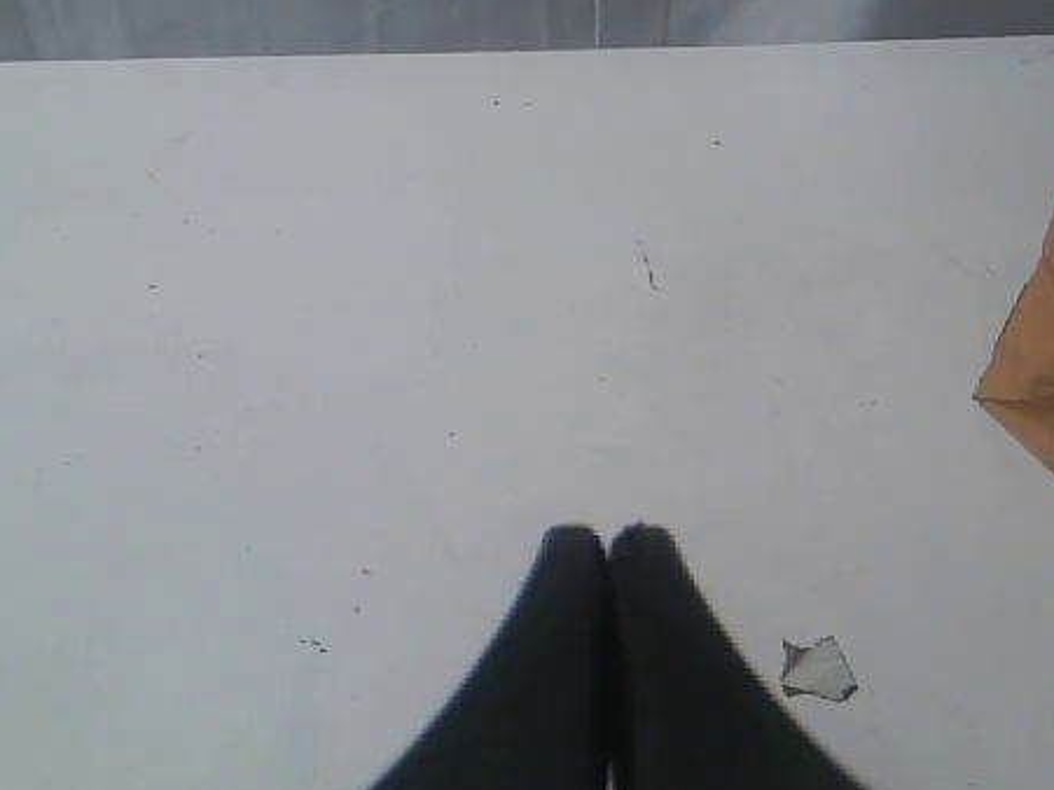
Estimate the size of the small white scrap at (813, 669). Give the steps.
True size ≈ 1.9 cm
Edge pixels: (781, 669), (851, 669)
Size in the image = 851 − 781 = 70 px
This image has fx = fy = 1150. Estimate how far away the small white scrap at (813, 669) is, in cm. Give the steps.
Distance from the camera = focal length × true size / size in the image = 1150 × 1.9 / 70 = 31.2 cm
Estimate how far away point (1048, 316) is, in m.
0.378
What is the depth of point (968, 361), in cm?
44.5
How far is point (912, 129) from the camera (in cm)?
62.9
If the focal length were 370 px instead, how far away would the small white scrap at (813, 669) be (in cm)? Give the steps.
Distance from the camera = focal length × true size / size in the image = 370 × 1.9 / 70 = 10.0 cm
